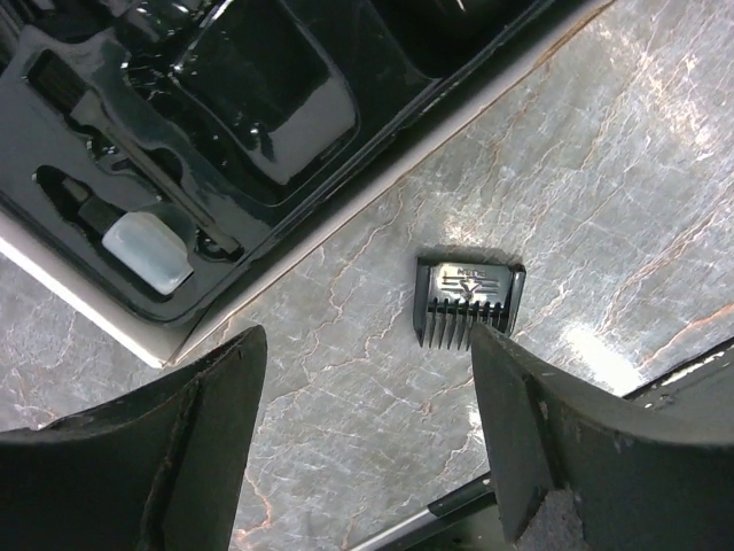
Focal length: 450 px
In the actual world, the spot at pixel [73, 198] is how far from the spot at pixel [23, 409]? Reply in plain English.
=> Going straight from the spot at pixel [73, 198] to the spot at pixel [23, 409] covers 222 millimetres.
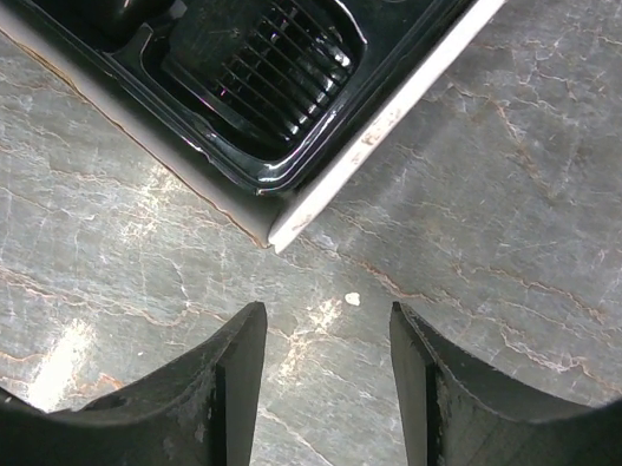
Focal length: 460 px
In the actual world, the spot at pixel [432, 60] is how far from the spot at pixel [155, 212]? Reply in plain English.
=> Going straight from the spot at pixel [432, 60] to the spot at pixel [155, 212] covers 140 millimetres.
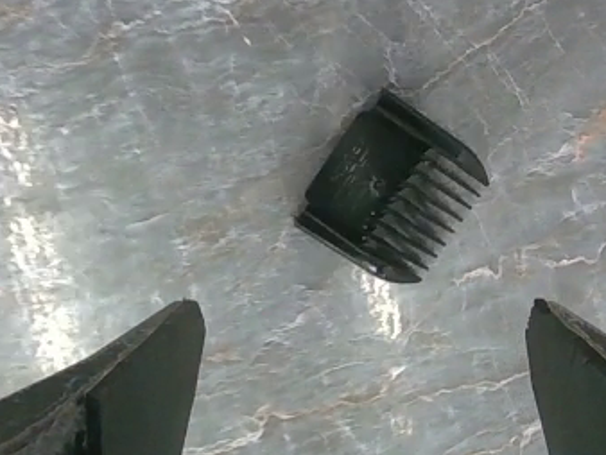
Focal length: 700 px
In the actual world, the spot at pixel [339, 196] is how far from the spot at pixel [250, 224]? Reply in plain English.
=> Going straight from the spot at pixel [339, 196] to the spot at pixel [250, 224] covers 31 millimetres.
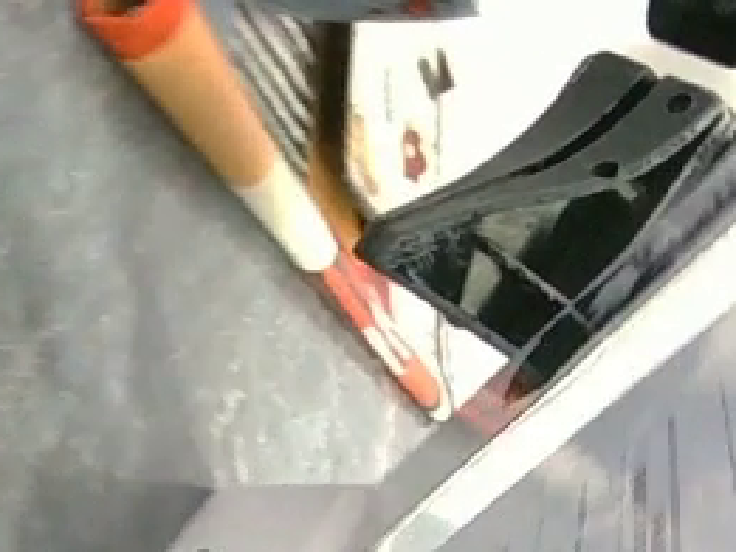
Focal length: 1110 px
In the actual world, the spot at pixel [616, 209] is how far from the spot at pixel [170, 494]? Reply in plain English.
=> Going straight from the spot at pixel [616, 209] to the spot at pixel [170, 494] covers 168 millimetres.
